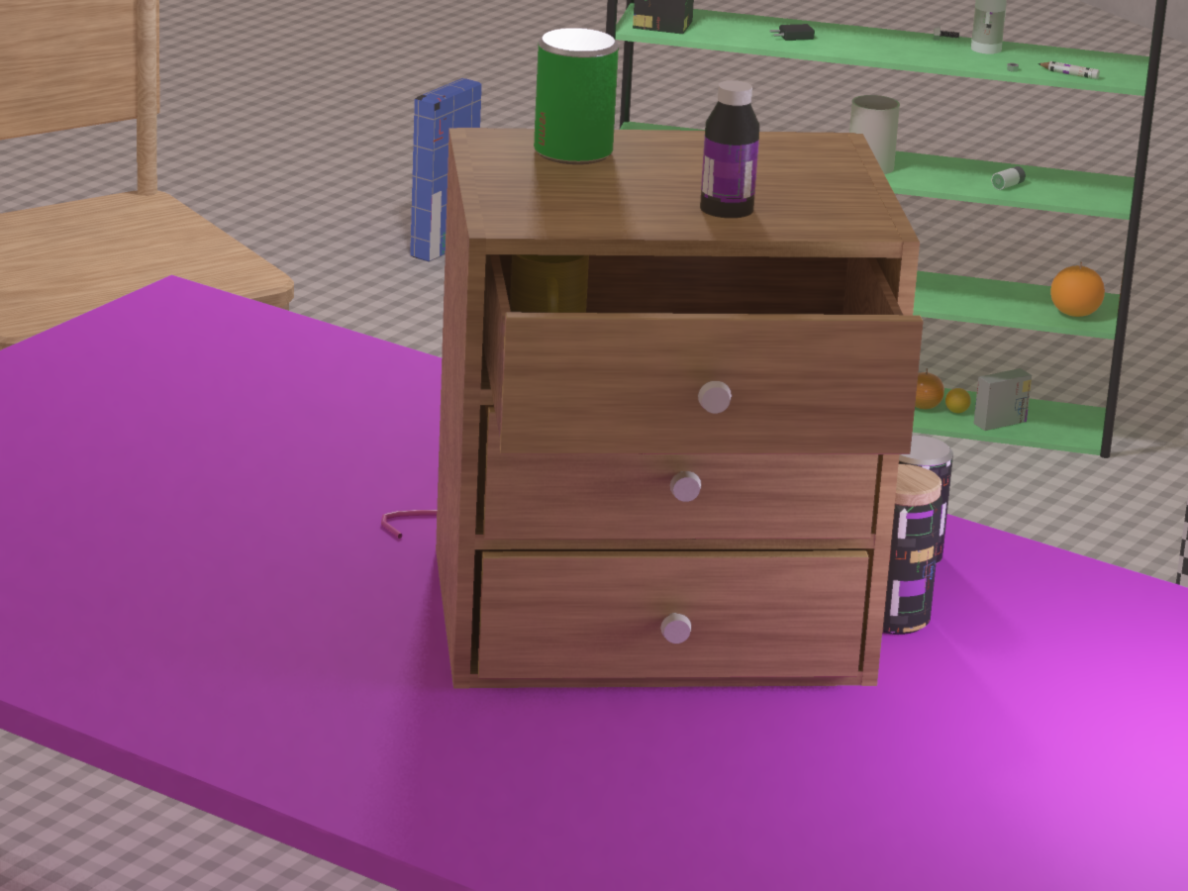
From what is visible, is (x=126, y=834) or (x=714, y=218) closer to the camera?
(x=714, y=218)

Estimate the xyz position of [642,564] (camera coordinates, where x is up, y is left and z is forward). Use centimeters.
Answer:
(-10.9, -4.4, 299.6)

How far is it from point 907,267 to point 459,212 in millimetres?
407

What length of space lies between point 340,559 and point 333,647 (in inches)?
7.28

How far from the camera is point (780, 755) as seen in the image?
2.959 metres

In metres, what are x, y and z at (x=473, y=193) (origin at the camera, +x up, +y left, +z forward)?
(0.226, 0.108, 2.959)

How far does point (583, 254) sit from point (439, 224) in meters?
2.810

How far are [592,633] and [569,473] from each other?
0.164 meters

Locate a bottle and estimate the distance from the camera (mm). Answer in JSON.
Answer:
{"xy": [731, 153], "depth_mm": 2909}

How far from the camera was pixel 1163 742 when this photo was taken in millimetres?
3016

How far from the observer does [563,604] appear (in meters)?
3.005

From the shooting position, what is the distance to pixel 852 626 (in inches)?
119.86

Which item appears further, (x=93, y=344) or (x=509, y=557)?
(x=93, y=344)

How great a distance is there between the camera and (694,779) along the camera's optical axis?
2913mm

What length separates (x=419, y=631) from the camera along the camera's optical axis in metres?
3.142

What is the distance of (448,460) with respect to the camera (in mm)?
3110

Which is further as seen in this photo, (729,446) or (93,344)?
(93,344)

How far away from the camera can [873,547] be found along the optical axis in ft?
9.928
